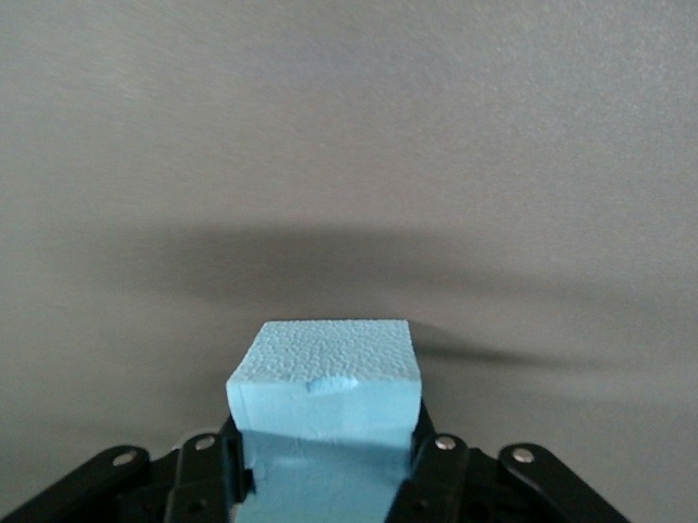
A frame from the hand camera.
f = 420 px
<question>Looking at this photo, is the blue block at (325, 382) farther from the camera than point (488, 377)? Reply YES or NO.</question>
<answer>NO.</answer>
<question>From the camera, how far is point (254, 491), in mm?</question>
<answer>Around 132 mm.</answer>
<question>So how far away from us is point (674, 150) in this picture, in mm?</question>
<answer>Around 148 mm.</answer>
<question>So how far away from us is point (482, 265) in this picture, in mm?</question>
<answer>Around 167 mm.</answer>
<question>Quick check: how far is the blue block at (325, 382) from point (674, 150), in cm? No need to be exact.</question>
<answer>Around 15 cm.</answer>
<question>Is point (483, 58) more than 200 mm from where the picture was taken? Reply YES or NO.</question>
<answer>NO.</answer>
